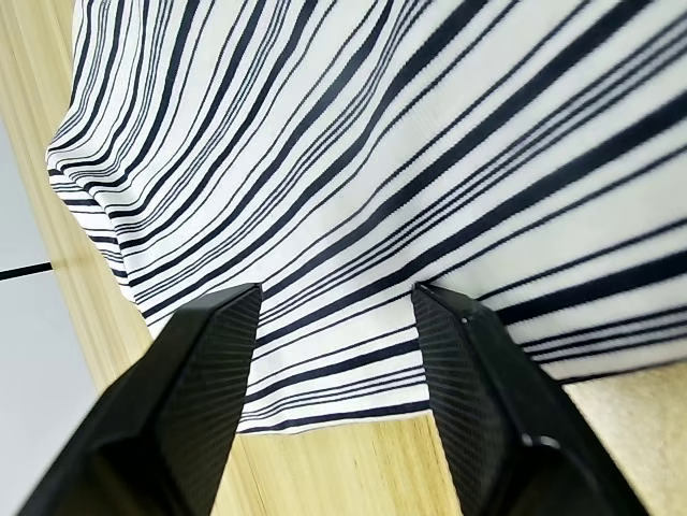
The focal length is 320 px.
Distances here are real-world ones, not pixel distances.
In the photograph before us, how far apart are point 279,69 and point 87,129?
0.228 meters

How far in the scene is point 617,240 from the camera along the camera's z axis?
0.226ft

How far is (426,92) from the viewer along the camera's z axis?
82 mm

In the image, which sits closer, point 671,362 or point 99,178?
point 671,362

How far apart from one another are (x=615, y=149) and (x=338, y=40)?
0.251 ft

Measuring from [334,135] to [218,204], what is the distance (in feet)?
0.274

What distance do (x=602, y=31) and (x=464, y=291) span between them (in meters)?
0.062

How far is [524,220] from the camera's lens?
0.248 feet

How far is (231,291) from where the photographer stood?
0.084 metres

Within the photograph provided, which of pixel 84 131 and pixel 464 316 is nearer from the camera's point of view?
pixel 464 316

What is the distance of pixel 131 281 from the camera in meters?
0.264

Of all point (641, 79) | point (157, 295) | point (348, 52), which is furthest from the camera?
point (157, 295)

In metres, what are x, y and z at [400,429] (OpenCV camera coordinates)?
(0.019, 0.054, 0.116)

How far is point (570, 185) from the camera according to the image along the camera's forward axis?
71 mm

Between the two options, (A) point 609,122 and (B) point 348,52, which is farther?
(B) point 348,52

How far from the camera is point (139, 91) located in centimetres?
18.7

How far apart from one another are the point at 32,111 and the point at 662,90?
0.561 meters

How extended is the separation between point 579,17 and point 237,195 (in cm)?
13.0

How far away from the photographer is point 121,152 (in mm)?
221

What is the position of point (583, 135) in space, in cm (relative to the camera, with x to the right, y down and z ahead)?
(5.0, -3.0, 6.9)

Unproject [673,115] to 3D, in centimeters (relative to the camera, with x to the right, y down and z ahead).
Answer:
(6.4, -3.1, 6.2)

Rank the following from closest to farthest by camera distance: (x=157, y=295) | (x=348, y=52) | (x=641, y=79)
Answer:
(x=641, y=79)
(x=348, y=52)
(x=157, y=295)

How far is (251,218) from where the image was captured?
0.482 feet
